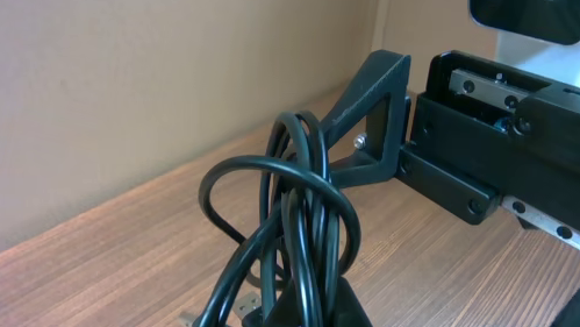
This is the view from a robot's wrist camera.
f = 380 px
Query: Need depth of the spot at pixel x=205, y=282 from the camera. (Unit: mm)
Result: Maybe 519 millimetres.
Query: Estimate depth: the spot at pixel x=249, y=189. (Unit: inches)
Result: I'd say 25.7 inches.
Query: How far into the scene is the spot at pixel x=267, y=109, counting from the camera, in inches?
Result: The camera is 31.7 inches from the spot at pixel x=267, y=109.
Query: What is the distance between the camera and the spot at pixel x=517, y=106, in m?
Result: About 0.133 metres.
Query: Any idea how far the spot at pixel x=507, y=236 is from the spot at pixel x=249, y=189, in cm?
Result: Just about 42.9 centimetres.
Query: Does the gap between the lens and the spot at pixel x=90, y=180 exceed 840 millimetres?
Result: no
